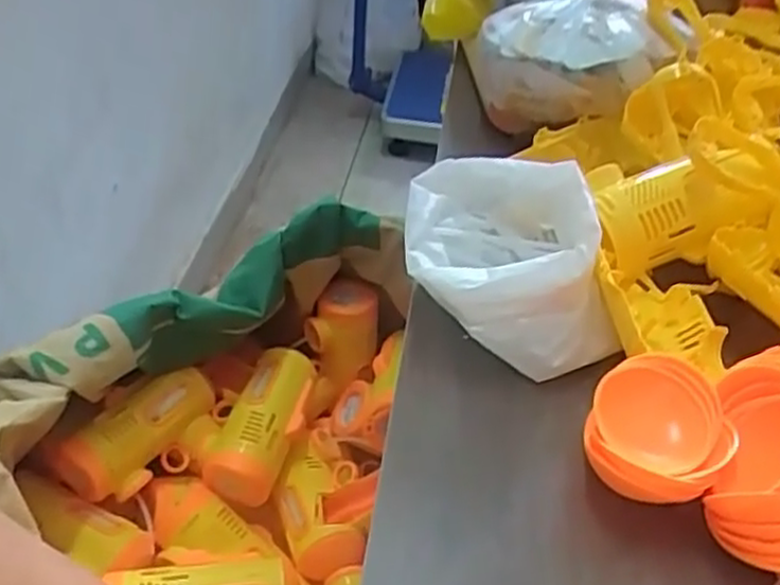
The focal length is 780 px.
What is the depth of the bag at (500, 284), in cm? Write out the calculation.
Edge pixels: (531, 160), (531, 379)
Real size ≈ 12.5 cm
Size in the image = 379 - 160 = 219 px
Distance = focal length × real size / size in the image = 780 × 12.5 / 219 = 44.5 cm
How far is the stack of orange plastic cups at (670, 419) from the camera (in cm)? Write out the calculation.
Edge pixels: (583, 436), (738, 437)
Real size ≈ 7.3 cm
Size in the image = √((738 - 583)² + (437 - 436)²) = 155 px
Distance = focal length × real size / size in the image = 780 × 7.3 / 155 = 36.7 cm
